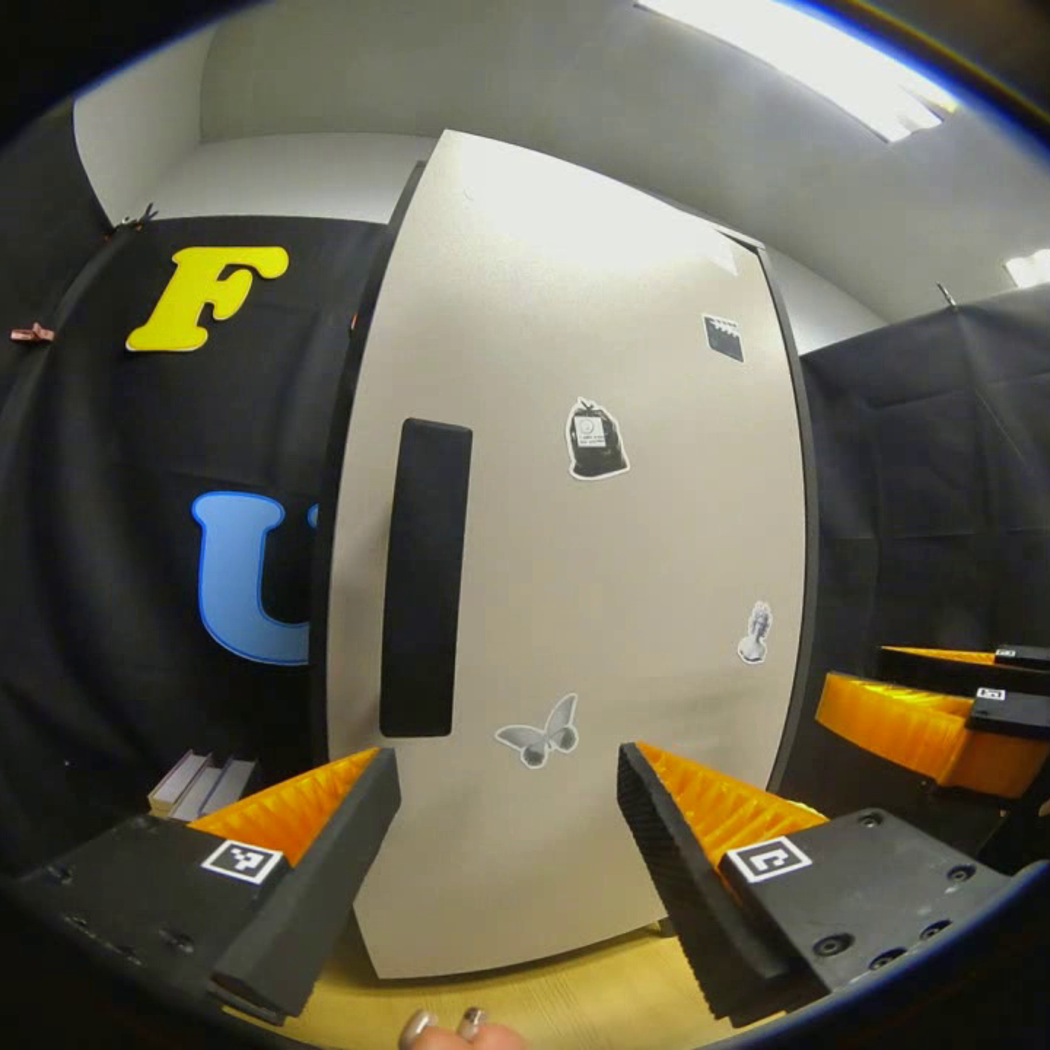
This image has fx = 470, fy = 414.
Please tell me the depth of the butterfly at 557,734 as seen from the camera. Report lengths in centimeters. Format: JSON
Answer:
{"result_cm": 27.7}
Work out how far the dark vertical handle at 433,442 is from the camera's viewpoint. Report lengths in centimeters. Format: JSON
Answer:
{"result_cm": 28.2}
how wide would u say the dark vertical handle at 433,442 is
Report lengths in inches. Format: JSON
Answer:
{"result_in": 1.7}
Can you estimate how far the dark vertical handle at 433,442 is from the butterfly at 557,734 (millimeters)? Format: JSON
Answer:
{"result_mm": 227}
